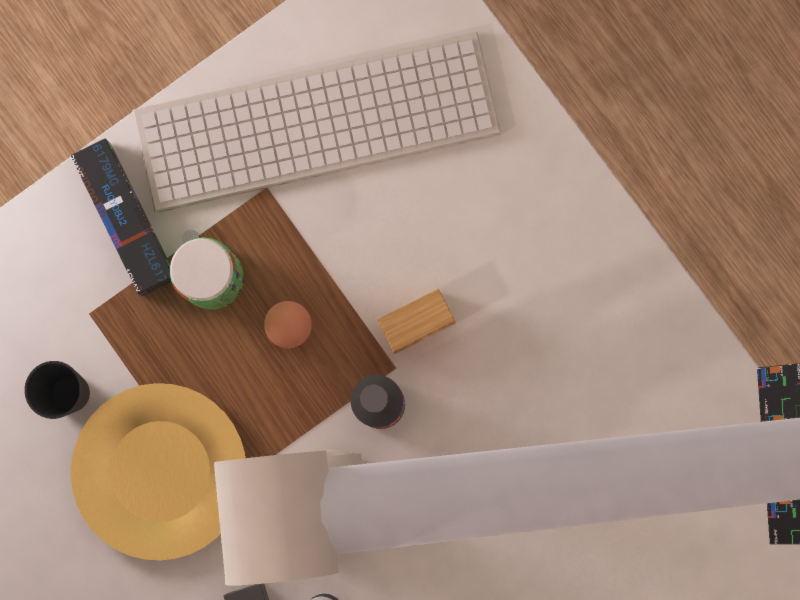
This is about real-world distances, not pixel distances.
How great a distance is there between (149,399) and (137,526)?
6.05 inches

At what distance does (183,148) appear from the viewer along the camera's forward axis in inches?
96.25

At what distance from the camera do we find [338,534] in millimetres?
1652

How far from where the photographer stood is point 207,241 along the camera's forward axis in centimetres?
233.8

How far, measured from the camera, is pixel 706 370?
7.955 feet

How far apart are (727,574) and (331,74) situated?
0.77m

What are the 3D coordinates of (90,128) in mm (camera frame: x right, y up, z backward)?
(-521, 288, -3367)

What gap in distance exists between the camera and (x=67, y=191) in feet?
8.07

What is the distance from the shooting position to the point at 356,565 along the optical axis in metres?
2.42

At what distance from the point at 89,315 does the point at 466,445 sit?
48.7 centimetres

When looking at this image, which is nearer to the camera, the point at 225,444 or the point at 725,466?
the point at 725,466

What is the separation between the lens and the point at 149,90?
337.0 centimetres

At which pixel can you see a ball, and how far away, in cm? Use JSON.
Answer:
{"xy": [287, 324], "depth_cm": 238.3}

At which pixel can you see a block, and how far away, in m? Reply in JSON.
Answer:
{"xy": [416, 321], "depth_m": 2.390}

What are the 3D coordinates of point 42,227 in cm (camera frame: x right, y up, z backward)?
(-43.9, 8.9, -245.8)

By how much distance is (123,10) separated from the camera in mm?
3382

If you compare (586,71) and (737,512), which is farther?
(586,71)

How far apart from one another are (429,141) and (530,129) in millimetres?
126
